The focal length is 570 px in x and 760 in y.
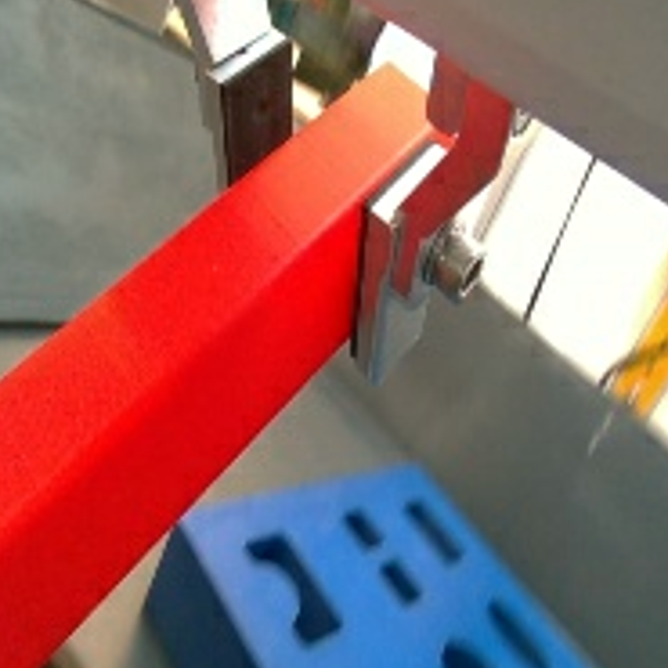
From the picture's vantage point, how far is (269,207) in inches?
4.67

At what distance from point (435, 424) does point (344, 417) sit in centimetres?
8.8

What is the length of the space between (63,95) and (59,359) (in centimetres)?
39.6

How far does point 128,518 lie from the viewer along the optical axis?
0.102 metres

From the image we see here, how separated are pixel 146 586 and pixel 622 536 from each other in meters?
0.392

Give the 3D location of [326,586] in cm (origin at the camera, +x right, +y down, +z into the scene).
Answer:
(-0.4, 9.7, 28.2)

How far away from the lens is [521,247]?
61.9 centimetres

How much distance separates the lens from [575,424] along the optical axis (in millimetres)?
506

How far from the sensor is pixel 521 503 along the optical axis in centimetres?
51.4

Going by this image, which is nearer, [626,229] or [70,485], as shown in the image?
[70,485]

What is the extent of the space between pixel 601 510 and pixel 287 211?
458 millimetres

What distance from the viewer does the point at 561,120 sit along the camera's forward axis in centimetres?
7.0

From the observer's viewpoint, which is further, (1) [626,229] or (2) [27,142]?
(1) [626,229]

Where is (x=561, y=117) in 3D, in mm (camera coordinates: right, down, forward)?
(27, -19, 70)

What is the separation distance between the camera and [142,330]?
0.103 m

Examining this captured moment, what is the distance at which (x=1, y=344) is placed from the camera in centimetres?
35.6

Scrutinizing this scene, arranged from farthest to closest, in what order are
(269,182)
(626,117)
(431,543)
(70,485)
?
(431,543)
(269,182)
(70,485)
(626,117)

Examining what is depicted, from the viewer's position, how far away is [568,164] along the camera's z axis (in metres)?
0.608

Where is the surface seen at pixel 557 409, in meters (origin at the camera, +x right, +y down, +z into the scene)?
(0.198, 0.051, 0.513)

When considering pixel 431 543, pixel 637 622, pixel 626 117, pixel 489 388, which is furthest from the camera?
pixel 489 388

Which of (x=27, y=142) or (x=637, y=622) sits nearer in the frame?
(x=27, y=142)

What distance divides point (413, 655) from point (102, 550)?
21.9 centimetres

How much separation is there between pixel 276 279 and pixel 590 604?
1.543ft
